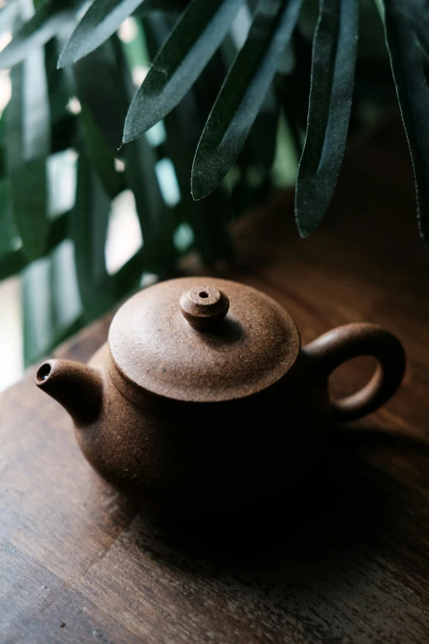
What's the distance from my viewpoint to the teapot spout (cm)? 37
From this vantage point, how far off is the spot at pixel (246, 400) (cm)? 35
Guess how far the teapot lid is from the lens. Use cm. 36
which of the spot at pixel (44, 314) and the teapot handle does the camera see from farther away spot at pixel (44, 314)
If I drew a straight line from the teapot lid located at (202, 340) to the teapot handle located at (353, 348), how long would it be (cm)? 7
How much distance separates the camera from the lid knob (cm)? 36
